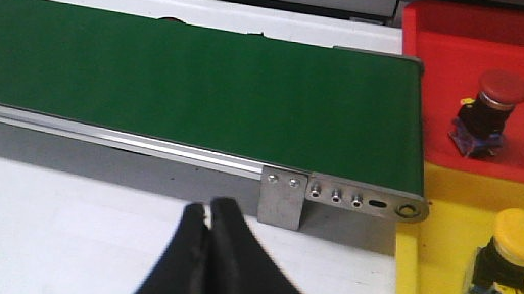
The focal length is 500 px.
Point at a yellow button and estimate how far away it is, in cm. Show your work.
Location: (513, 223)
Opposite edges: (514, 208), (514, 264)
Size in pixels = 264 − 208 = 56 px
Actual size ≈ 3.5 cm
Distance = focal length × actual size / size in pixels = 500 × 3.5 / 56 = 31.2 cm
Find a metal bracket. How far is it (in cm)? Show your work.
Location: (282, 186)
Opposite edges: (260, 193), (302, 202)
Size in pixels = √((302 − 260)² + (202 − 193)²) = 43 px
Actual size ≈ 3.1 cm
Distance = focal length × actual size / size in pixels = 500 × 3.1 / 43 = 36.0 cm
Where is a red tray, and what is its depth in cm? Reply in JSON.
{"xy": [461, 41], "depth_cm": 57.3}
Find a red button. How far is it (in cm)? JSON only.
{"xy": [505, 87], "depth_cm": 40.2}
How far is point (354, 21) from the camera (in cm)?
60.9
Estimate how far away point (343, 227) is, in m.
0.401
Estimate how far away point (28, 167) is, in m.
0.449
